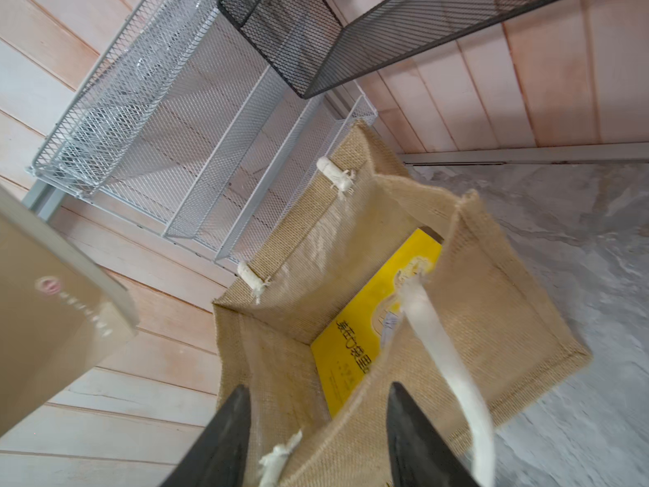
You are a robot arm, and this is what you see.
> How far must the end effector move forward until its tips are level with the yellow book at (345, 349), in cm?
17.5 cm.
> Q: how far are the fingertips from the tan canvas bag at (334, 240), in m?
0.208 m.
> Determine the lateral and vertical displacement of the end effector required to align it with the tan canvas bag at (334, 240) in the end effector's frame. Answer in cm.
1.2 cm right / 4.2 cm down.
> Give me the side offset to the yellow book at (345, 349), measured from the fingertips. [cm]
2.7 cm right.
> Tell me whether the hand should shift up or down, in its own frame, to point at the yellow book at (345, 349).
Down.
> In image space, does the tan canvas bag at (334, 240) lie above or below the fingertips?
Above.
